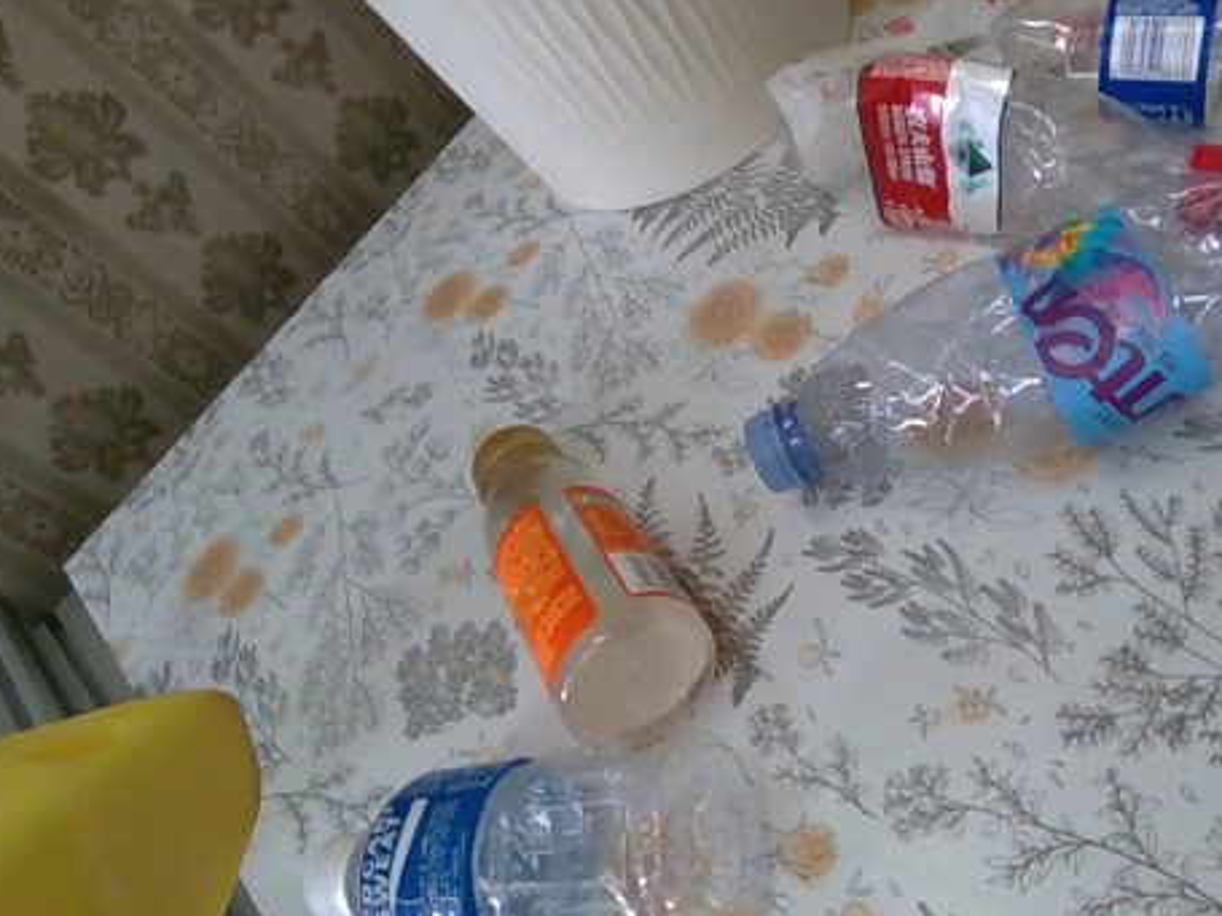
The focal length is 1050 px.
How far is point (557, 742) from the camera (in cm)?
40.4
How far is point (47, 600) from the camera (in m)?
0.71
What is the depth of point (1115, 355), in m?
0.34
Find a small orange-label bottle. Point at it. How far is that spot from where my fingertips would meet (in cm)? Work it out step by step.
Where the fingertips would meet: at (775, 737), depth ≈ 9.3 cm
Small orange-label bottle: at (621, 646), depth ≈ 35.1 cm
Ahead = object depth − fingertip depth = 35.1 − 9.3 = 25.8 cm
Right of the fingertips ≈ -4.8 cm
Down from the fingertips ≈ 6.8 cm
Distance = √(ahead² + right² + down²) = √(25.8² + (-4.8)² + 6.8²) = 27.1 cm
